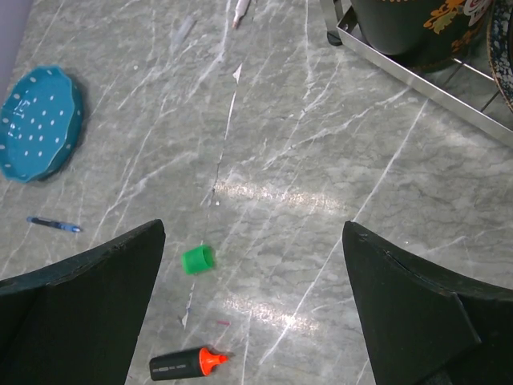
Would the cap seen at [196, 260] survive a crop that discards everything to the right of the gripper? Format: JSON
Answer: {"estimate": "yes"}
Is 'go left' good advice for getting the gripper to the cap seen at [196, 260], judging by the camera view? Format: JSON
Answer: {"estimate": "yes"}
